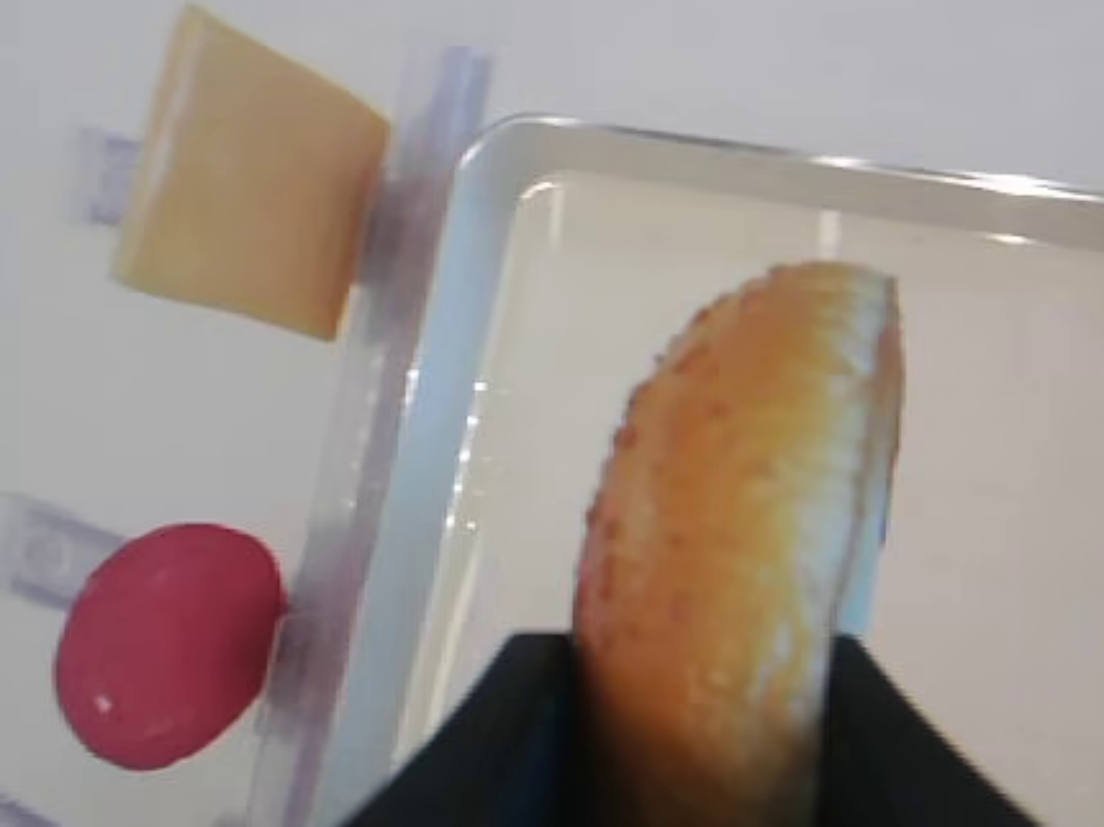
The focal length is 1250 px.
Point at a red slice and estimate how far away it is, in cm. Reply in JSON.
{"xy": [173, 625], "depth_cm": 40.1}
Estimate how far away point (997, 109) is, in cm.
35.3
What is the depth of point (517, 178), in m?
0.41
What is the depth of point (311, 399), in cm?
45.5
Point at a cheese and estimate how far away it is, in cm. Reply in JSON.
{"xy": [258, 165], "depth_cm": 39.0}
